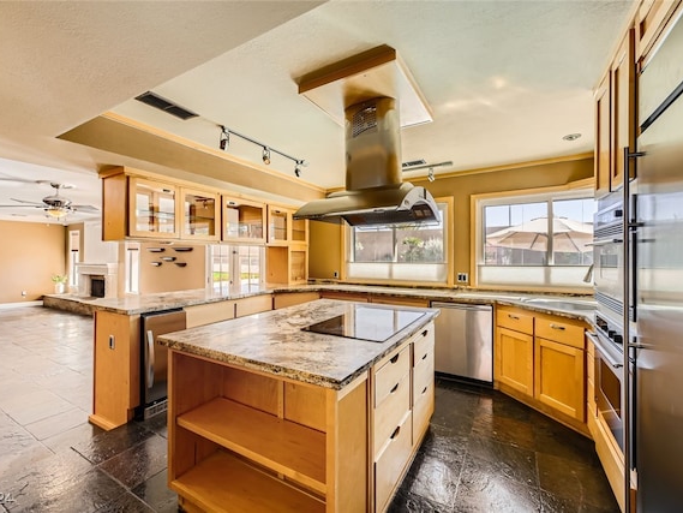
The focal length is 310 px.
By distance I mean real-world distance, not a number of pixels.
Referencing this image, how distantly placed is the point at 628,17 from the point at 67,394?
4868 mm

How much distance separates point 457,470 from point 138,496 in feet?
6.12

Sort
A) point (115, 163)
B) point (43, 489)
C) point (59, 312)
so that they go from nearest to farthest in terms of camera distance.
1. point (43, 489)
2. point (115, 163)
3. point (59, 312)

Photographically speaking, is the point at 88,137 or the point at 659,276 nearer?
the point at 659,276

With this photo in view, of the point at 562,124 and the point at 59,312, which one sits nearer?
the point at 562,124

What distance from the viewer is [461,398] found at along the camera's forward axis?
3.01 metres

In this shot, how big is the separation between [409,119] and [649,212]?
1620 millimetres

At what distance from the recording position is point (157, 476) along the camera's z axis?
1.83 m

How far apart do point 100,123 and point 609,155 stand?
332 centimetres

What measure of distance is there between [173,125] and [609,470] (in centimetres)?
371

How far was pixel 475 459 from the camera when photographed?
2.08 m

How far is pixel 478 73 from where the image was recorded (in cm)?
188

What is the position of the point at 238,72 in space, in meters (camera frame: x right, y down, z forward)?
(-0.61, -1.08, 1.80)

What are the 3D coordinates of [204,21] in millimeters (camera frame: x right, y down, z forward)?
(-470, -804, 1041)

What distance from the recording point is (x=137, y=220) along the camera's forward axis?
9.31 feet

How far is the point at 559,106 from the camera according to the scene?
2305 millimetres

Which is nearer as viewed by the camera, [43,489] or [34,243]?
[43,489]

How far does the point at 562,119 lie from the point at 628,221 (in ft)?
5.52

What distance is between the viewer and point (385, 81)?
1.82m

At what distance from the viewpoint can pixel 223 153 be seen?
3257 millimetres

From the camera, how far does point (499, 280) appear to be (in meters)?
3.82

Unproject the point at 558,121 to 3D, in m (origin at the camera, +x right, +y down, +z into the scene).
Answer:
(1.74, -1.08, 2.58)

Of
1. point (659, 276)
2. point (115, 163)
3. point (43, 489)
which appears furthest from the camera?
point (115, 163)
